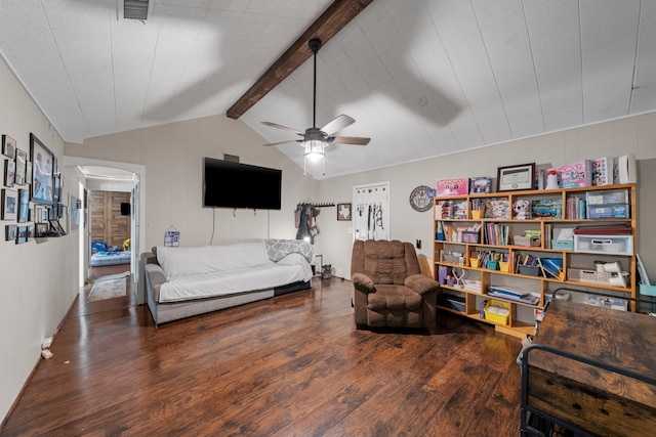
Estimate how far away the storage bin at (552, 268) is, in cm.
280.3
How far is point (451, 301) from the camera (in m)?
3.51
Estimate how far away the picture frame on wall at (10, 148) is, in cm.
165.4
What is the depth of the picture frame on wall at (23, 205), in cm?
188.3
